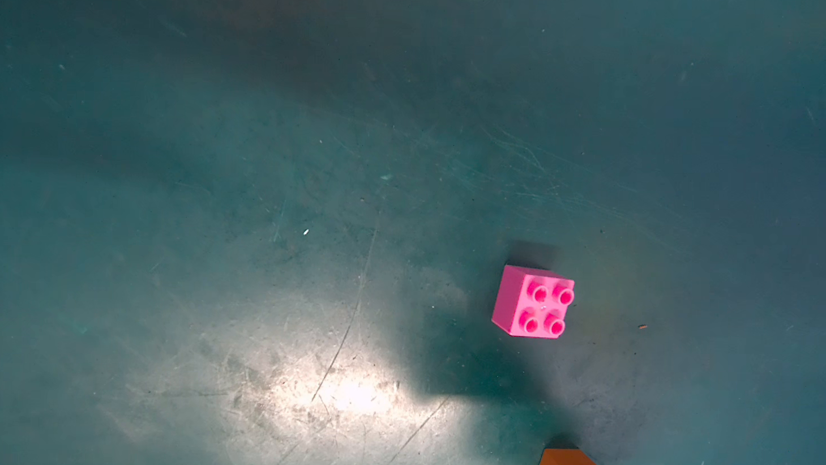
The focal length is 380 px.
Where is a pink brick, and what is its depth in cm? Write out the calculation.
Position in the image: (536, 295)
Endpoints: (497, 296), (566, 311)
Size in the image = √((566 - 497)² + (311 - 296)²) = 71 px
Physical size ≈ 3.7 cm
Distance from the camera = focal length · physical size / size in the image = 380 · 3.7 / 71 = 19.8 cm
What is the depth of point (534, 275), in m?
0.196
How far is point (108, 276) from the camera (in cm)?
16.2
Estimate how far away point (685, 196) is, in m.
0.230
